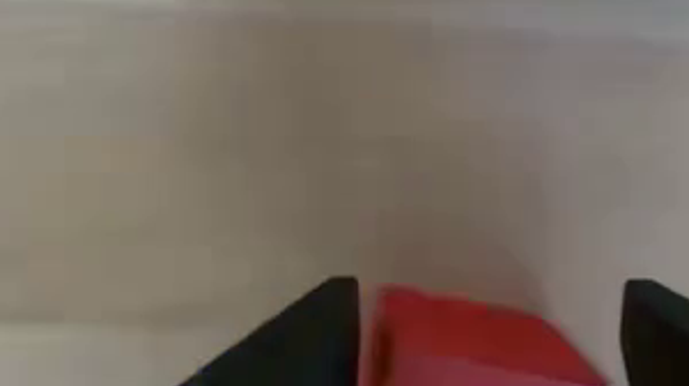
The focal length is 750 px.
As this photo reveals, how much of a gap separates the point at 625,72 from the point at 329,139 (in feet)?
0.160

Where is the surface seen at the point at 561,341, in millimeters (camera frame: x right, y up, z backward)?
(34, -23, -114)

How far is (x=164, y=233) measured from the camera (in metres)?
0.120

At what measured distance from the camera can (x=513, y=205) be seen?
0.119m

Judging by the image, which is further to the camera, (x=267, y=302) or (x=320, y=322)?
(x=267, y=302)

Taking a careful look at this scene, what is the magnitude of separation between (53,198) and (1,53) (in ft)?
0.074

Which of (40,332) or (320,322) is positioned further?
(40,332)

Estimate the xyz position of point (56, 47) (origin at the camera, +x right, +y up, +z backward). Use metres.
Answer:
(-0.042, 0.022, -0.115)

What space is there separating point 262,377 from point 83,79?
63 millimetres

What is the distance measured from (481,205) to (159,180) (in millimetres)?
50

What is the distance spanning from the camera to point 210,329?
123mm

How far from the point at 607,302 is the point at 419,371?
41 mm

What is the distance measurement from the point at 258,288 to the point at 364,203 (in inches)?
0.85

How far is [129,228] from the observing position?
0.120 meters

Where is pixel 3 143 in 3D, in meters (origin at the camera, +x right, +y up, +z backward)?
(-0.050, 0.007, -0.117)

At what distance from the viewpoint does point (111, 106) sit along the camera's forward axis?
11.6cm

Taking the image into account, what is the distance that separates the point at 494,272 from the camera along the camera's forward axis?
0.395 ft

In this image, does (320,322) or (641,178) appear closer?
(320,322)

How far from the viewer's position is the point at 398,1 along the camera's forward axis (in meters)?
0.114

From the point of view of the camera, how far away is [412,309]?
114 millimetres

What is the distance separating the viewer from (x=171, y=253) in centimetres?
12.1
